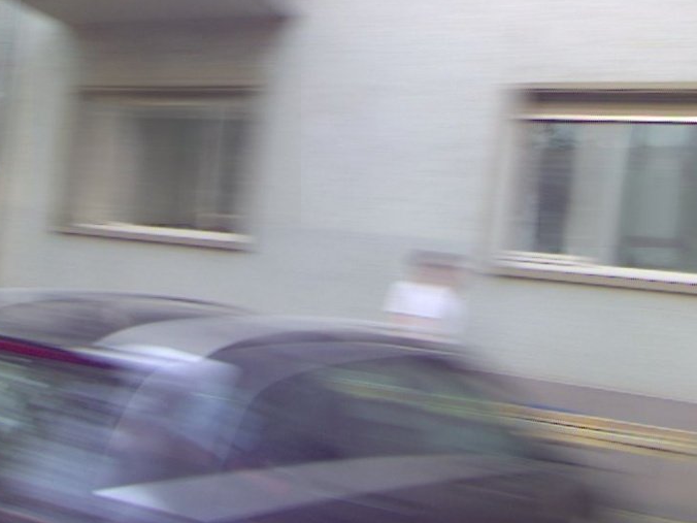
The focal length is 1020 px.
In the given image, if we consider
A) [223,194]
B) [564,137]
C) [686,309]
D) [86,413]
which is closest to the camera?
[86,413]

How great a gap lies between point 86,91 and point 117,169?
84.2 inches

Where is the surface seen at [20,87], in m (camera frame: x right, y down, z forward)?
(-3.74, -1.90, 11.42)

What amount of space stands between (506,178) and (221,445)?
625 centimetres

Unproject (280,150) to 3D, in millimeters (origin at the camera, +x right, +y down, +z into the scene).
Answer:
(-671, -1024, 9814)

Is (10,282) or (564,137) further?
(564,137)

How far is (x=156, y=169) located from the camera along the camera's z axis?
13.7 m

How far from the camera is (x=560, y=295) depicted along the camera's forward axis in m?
8.48

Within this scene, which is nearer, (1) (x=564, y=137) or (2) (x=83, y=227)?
(2) (x=83, y=227)

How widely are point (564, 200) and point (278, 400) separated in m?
11.6

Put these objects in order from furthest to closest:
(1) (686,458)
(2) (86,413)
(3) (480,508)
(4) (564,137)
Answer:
(4) (564,137) → (1) (686,458) → (3) (480,508) → (2) (86,413)

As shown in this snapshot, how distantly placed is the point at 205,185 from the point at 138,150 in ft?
5.30

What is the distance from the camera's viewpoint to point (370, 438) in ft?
12.4

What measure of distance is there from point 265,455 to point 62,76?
9.06 m

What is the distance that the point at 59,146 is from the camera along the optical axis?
11.1 metres

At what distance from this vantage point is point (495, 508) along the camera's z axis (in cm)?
401

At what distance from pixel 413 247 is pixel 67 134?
169 inches

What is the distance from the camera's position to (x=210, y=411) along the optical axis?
2792 millimetres

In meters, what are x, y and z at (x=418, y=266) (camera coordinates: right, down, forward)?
(0.60, 0.06, 9.07)

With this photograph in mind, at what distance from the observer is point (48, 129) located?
36.6 feet

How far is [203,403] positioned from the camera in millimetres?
2723

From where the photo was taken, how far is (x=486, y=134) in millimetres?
8935

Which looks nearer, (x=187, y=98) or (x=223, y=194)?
(x=187, y=98)
